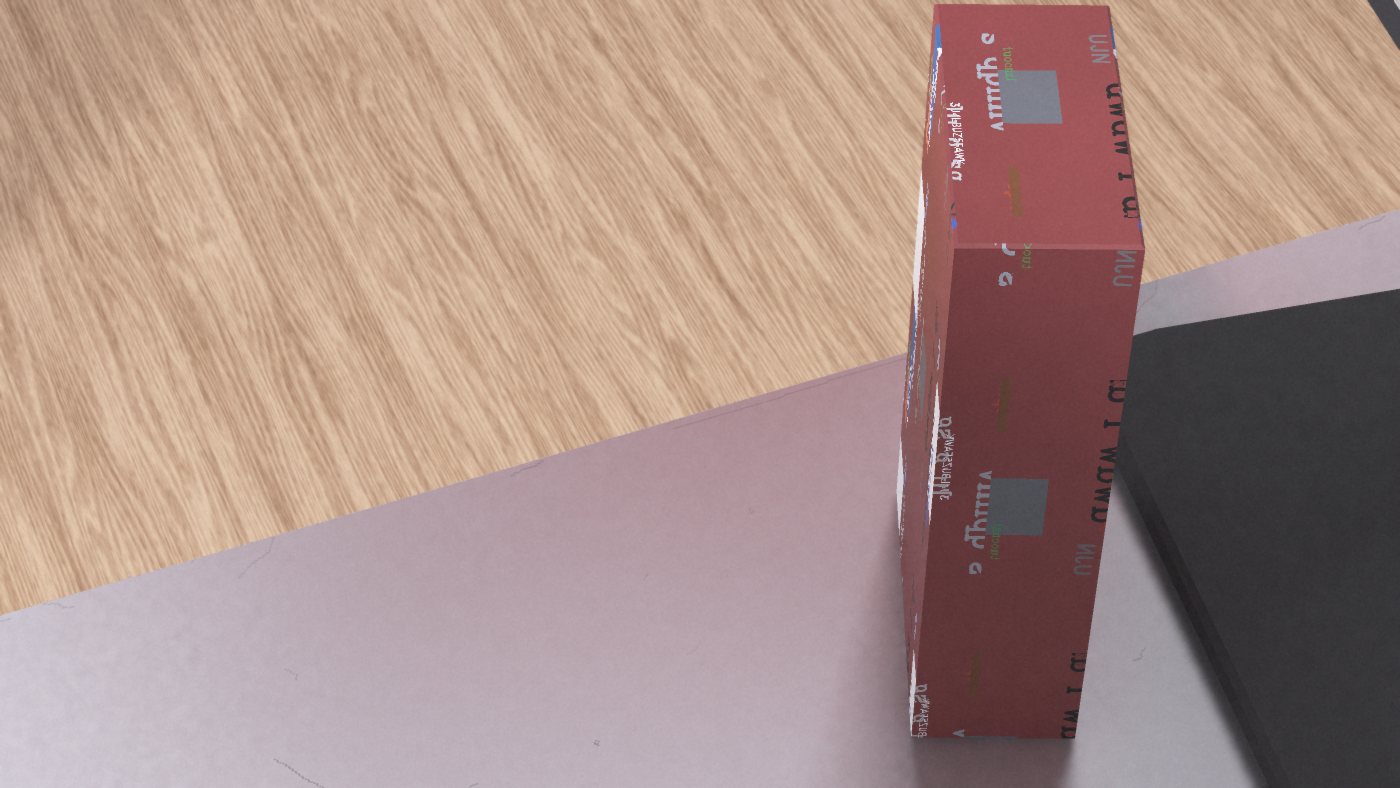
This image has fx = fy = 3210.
### Where along the depth axis is pixel (x=1373, y=549), counting from the camera (m)?
Maybe 0.83 m.

### Does pixel (x=217, y=427) lie farther from the camera than the box seen at (x=1014, y=365)?
Yes

### What's the distance to pixel (x=140, y=335) from the camera position (m)?
Approximately 1.92 m.

### In this picture, how far from the camera is pixel (x=778, y=746) (m)?
0.80 m, roughly.

### Work out how far pixel (x=943, y=590) is from the camera's viewpoint. (in m)
Somewhere near 0.76 m.

